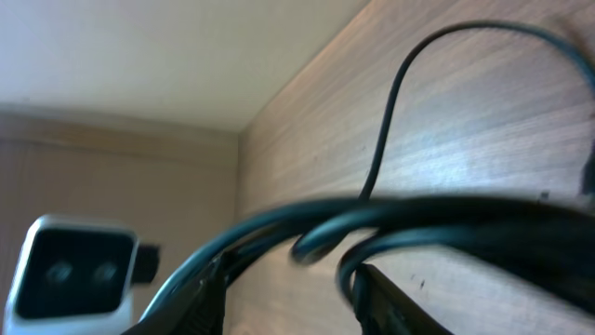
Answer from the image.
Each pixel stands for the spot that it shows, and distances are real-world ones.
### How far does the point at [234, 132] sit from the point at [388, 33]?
Best guess: 27.1 in.

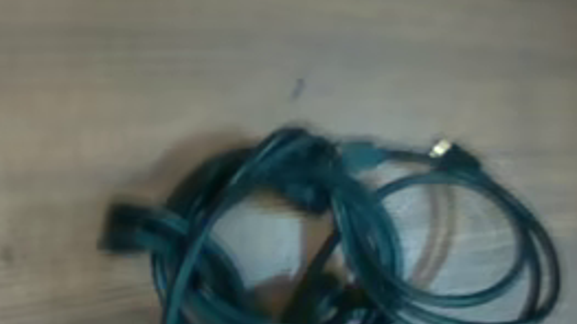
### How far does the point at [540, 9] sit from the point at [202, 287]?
Best guess: 12.1 in.

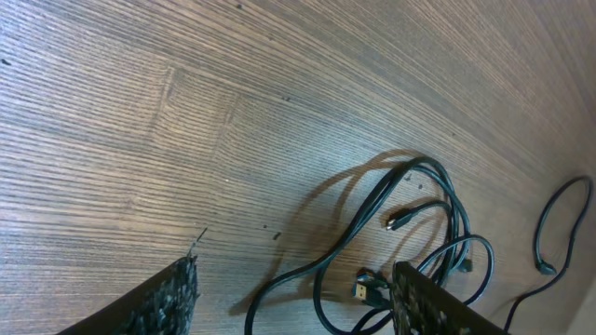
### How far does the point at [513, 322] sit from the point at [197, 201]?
Best guess: 22.7 in.

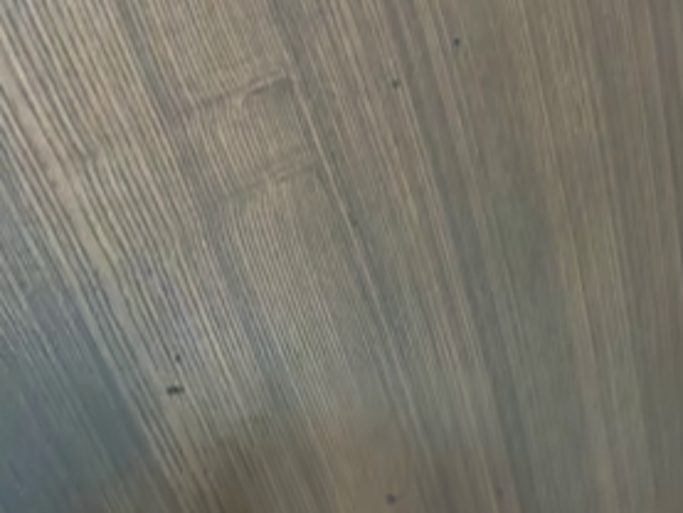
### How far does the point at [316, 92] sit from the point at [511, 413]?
Best guess: 7.9 in.

